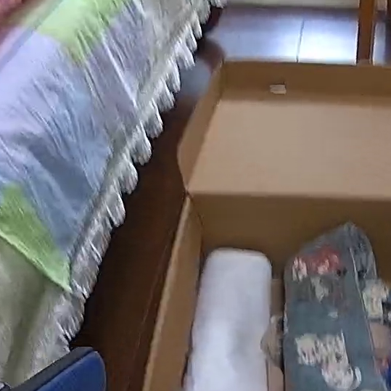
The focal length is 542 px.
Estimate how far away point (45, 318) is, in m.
0.472
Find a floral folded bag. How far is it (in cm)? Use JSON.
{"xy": [333, 337], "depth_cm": 44.3}
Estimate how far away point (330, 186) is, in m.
0.501
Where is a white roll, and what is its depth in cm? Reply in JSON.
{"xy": [227, 342], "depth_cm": 46.7}
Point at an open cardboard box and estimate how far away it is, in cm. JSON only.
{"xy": [165, 337], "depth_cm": 41.0}
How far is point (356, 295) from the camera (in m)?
0.463
